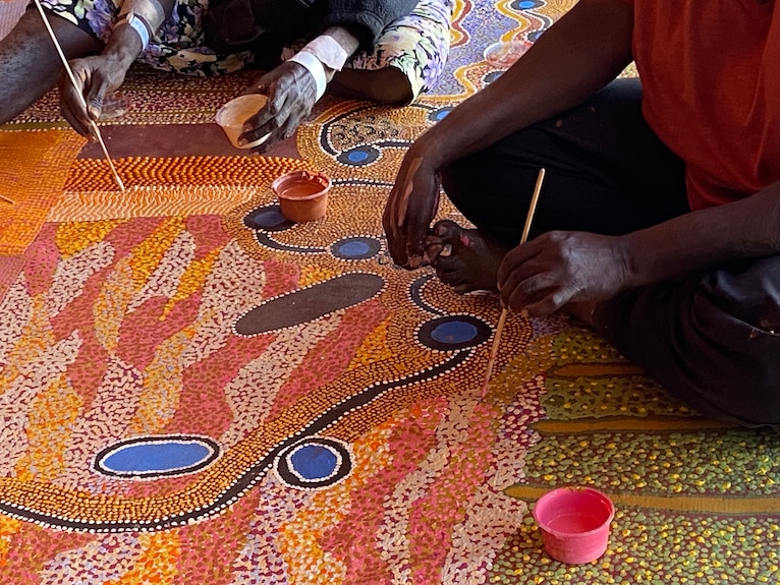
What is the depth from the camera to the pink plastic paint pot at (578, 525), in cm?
171.2
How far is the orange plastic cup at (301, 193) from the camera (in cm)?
218.0
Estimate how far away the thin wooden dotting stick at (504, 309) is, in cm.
183.2
